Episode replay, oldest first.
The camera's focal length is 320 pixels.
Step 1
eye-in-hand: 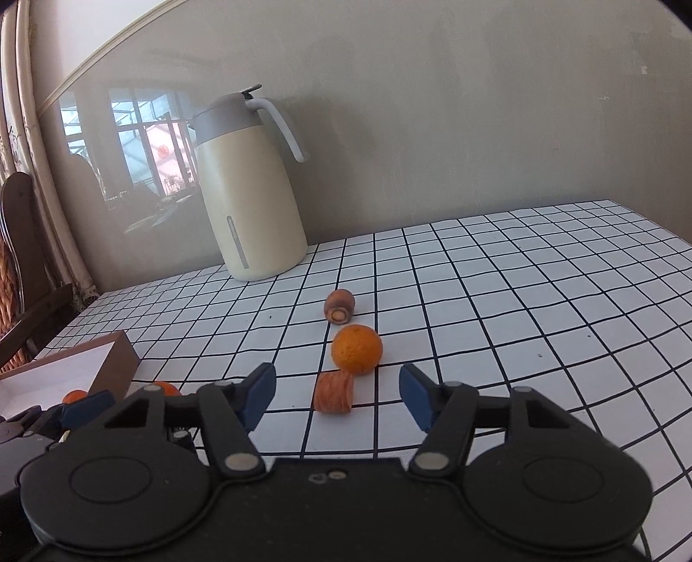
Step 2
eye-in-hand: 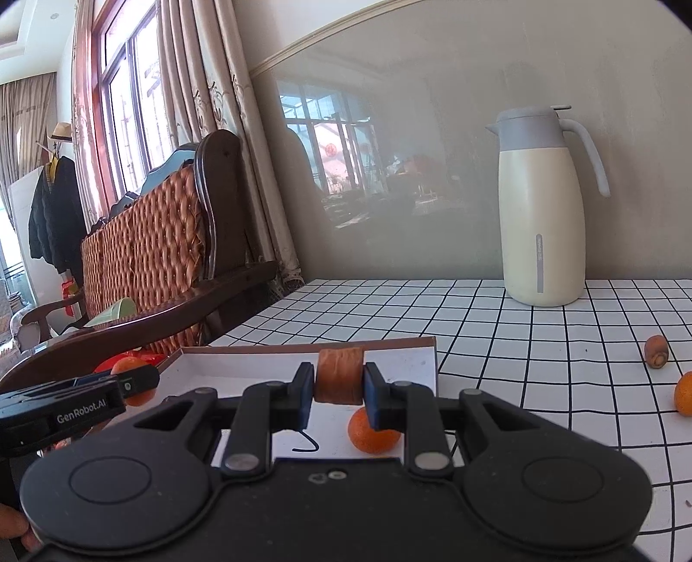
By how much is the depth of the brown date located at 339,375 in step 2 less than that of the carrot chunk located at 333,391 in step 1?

3.3 inches

